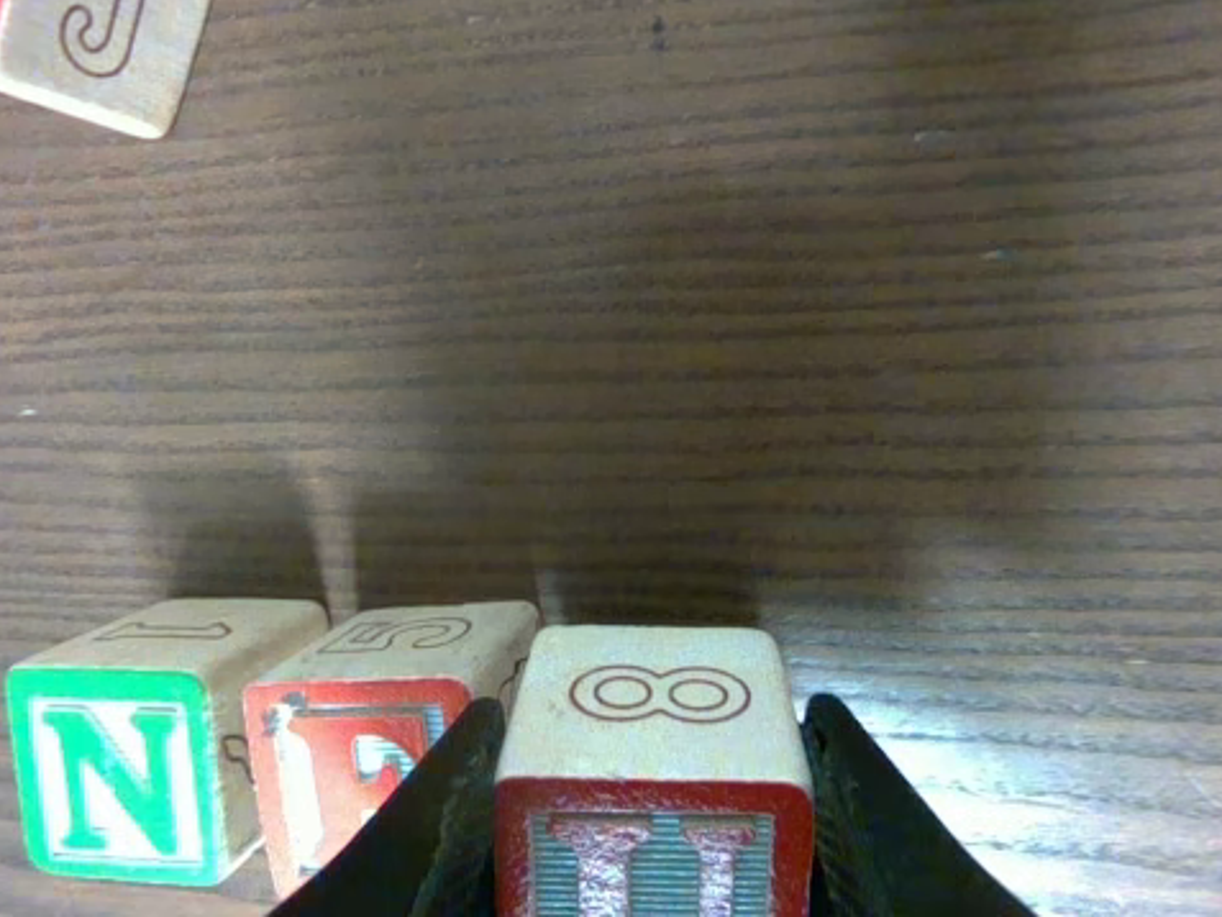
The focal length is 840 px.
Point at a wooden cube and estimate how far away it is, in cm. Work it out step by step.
Position in the image: (654, 772)
Endpoints: (498, 770), (808, 770)
Size in the image = 808 - 498 = 310 px
Actual size ≈ 2.8 cm
Distance = focal length · actual size / size in the image = 840 · 2.8 / 310 = 7.6 cm
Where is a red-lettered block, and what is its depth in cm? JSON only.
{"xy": [90, 55], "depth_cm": 10.7}
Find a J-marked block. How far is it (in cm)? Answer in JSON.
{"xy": [352, 710], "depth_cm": 9.8}
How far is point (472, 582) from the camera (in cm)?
12.6
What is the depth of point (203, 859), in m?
0.105
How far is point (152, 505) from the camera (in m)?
0.134
